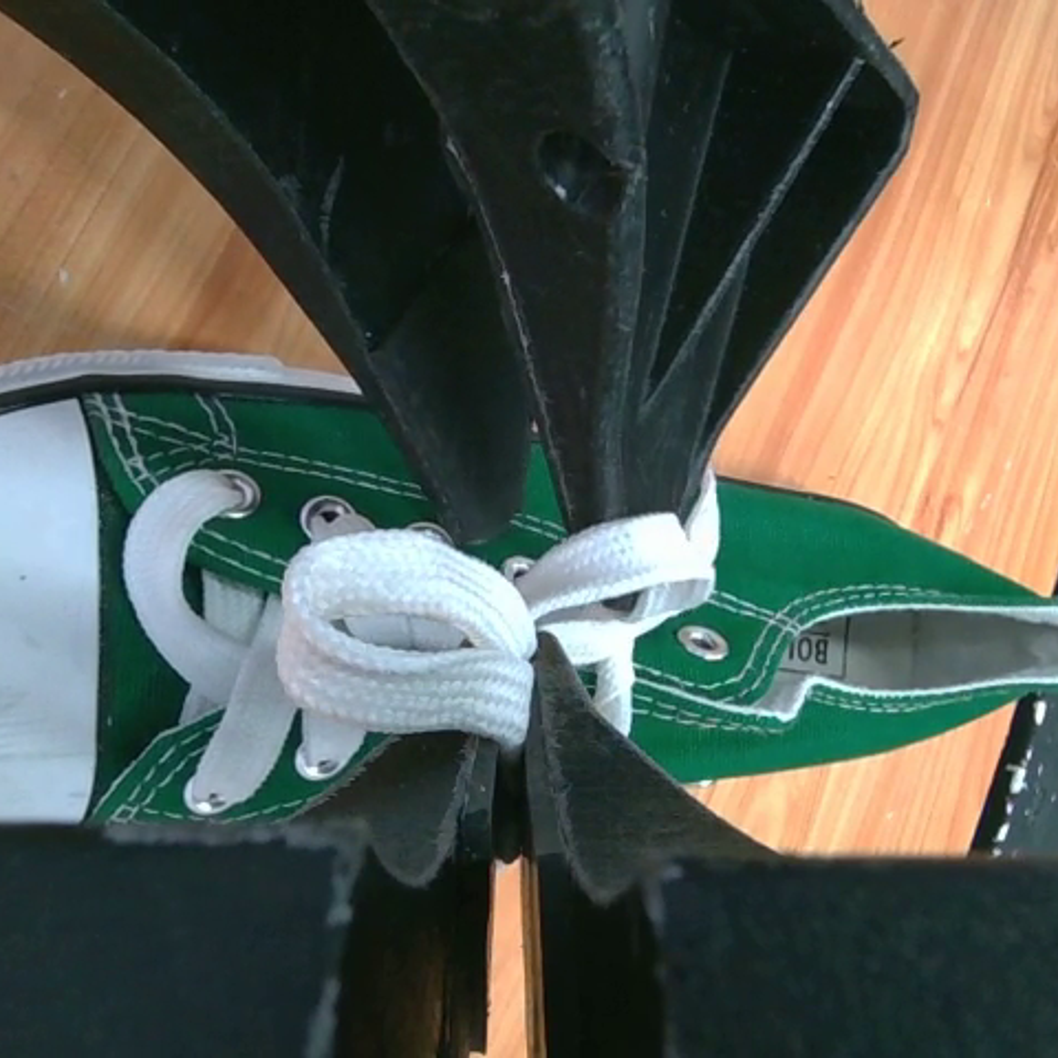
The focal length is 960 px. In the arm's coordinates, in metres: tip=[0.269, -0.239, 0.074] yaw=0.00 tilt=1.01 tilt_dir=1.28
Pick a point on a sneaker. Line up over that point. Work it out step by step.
Sneaker: pixel (87, 594)
Where the gripper would land: (385, 630)
Gap right in the picture ≈ -0.061 m
Gap up in the picture ≈ 0.008 m
Picture right, in the arm's axes = (cos(yaw), sin(yaw)) = (cos(0.00), sin(0.00)) = (1.000, 0.000)
Picture up, in the arm's axes = (-sin(yaw), cos(yaw)) = (0.000, 1.000)
Move = gap right · picture right + gap up · picture up = -0.061 · (1.000, 0.000) + 0.008 · (0.000, 1.000) = (-0.061, 0.008) m
Target = tip + move = (0.269, -0.239) + (-0.061, 0.008) = (0.208, -0.231) m
Distance to move = √((-0.061)² + 0.008²) = 0.062 m
Lined up before moving (within 0.02 m)? 0.062 ≥ 0.02, so no
